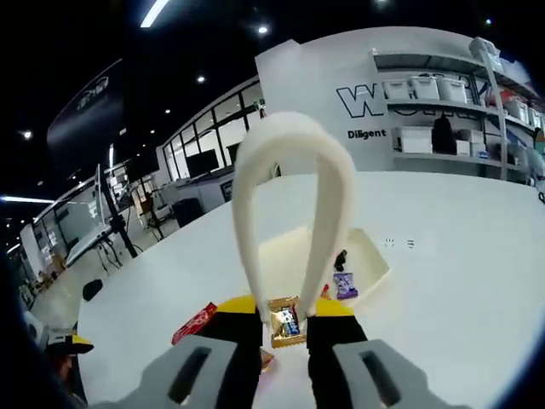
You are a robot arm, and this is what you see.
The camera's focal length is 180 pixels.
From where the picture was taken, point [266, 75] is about 2.177 m away.
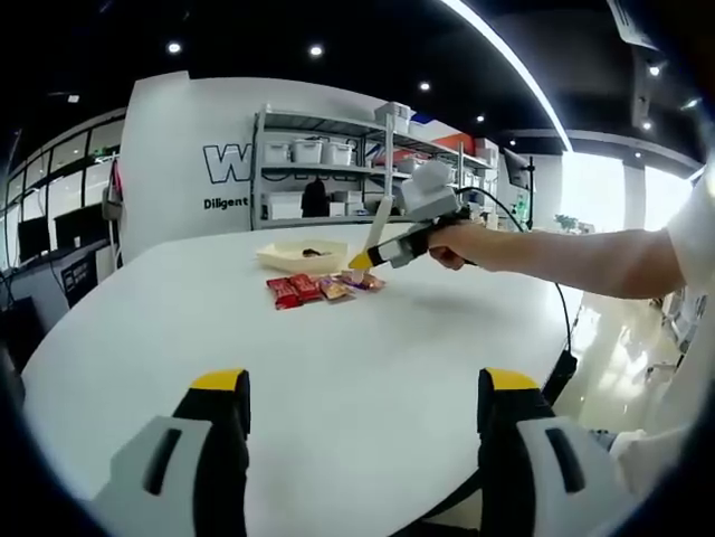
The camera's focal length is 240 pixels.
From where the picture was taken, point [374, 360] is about 0.220 m away.
